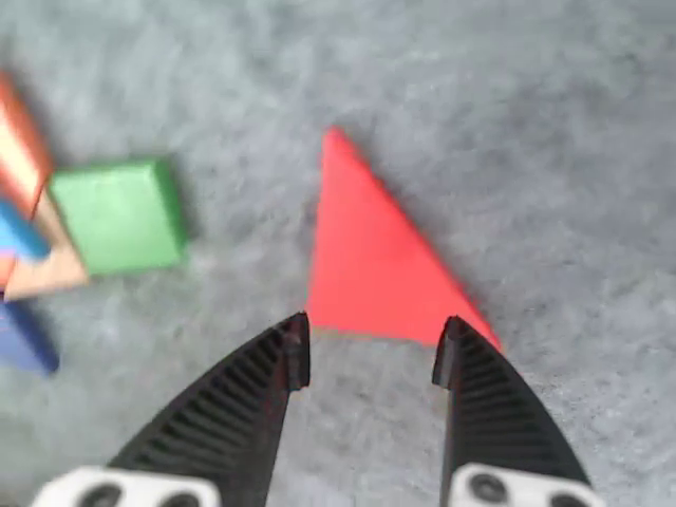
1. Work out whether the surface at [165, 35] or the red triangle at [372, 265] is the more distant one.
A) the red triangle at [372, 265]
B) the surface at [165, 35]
A)
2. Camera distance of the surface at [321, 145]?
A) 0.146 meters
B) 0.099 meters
A)
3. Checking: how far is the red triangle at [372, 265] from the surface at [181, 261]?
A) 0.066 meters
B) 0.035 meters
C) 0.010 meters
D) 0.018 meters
A)
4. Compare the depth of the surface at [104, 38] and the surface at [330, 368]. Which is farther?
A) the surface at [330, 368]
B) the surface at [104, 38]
A)
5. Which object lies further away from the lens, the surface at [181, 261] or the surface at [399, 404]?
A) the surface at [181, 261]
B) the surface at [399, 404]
B)
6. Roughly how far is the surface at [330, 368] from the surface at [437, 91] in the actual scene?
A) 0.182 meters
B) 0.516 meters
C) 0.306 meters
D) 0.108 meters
D)
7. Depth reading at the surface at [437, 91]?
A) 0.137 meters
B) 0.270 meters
A)
